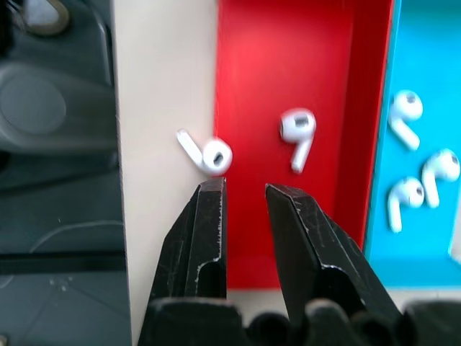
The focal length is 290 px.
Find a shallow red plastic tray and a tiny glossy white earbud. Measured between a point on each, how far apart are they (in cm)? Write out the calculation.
Shallow red plastic tray: pixel (312, 54), depth: about 15.0 cm
Tiny glossy white earbud: pixel (213, 161), depth: about 14.5 cm
Difference across the image: about 7.7 cm
Depth difference = 15.0 - 14.5 = 0.5 cm
Straight-line distance = sqrt(difference across the image^2 + depth difference^2) = sqrt(7.7^2 + 0.5^2) = 7.7 cm
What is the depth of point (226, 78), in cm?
14.8
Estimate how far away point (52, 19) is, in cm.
72.3
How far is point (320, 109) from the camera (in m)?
0.155
